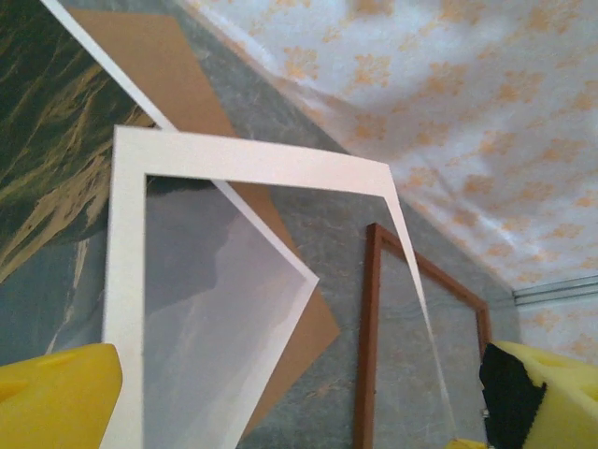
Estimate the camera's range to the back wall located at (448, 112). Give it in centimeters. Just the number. 51.3
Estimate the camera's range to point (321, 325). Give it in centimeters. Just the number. 41.1
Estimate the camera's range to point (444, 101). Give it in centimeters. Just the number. 50.0
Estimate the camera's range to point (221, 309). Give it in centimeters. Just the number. 33.4
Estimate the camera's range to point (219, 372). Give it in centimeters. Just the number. 31.3
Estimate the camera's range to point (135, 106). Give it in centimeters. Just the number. 34.3
